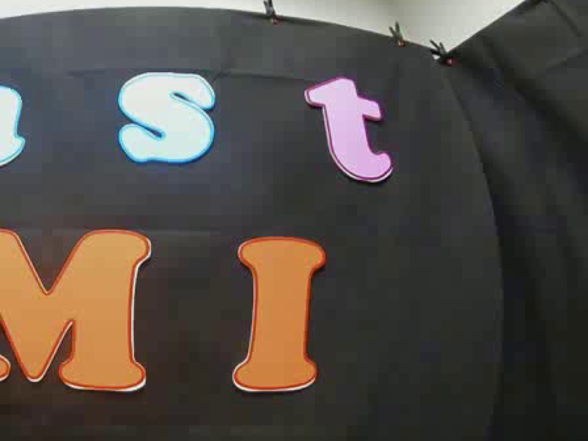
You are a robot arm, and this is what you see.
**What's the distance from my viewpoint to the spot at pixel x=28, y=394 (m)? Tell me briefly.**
The depth of the spot at pixel x=28, y=394 is 0.517 meters.

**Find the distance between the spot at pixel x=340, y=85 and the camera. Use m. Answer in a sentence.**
In this image, the depth of the spot at pixel x=340, y=85 is roughly 0.915 meters.

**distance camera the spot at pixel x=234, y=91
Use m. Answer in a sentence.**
The camera is separated from the spot at pixel x=234, y=91 by 0.816 meters.

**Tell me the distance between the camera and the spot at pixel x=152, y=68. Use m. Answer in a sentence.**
The image puts the spot at pixel x=152, y=68 at a depth of 0.787 meters.

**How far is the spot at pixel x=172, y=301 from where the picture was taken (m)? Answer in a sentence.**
The spot at pixel x=172, y=301 is at a depth of 0.643 meters.

